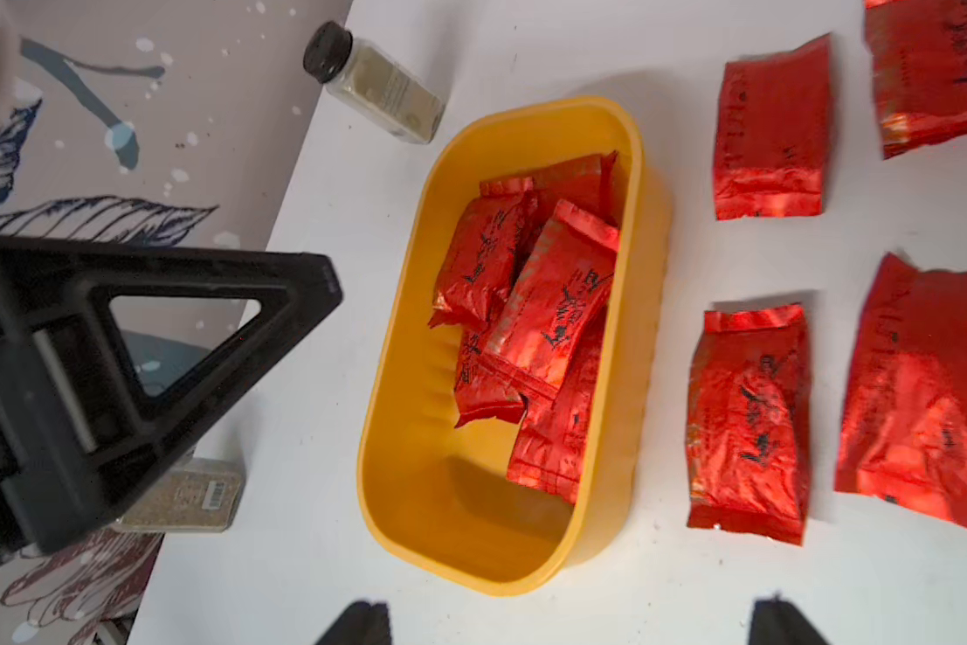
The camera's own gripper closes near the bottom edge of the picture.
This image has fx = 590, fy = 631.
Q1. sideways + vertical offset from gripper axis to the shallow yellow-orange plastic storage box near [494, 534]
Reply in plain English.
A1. You'd move 4.2 cm to the left and 18.0 cm down.

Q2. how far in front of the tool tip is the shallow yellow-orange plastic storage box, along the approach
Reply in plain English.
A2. It's 18.4 cm.

